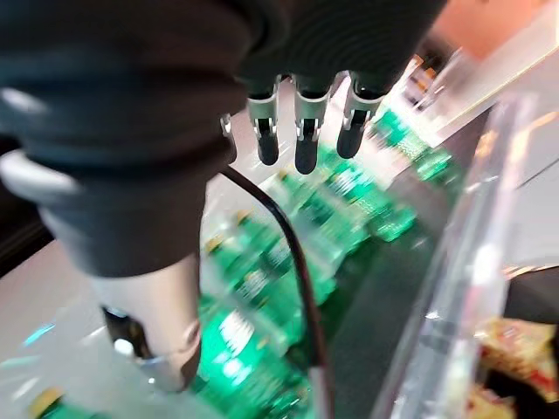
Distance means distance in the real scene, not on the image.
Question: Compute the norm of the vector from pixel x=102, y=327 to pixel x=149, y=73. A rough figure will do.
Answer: Approximately 45 cm.

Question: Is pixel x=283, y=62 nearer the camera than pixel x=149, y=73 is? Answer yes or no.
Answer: no

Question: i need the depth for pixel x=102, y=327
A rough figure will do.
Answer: Estimated at 40 cm.

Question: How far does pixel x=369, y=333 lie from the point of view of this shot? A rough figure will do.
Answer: Its depth is about 31 cm.

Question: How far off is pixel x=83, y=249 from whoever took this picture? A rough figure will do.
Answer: About 7 cm.

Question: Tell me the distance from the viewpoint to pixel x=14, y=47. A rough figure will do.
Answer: Maybe 4 cm.

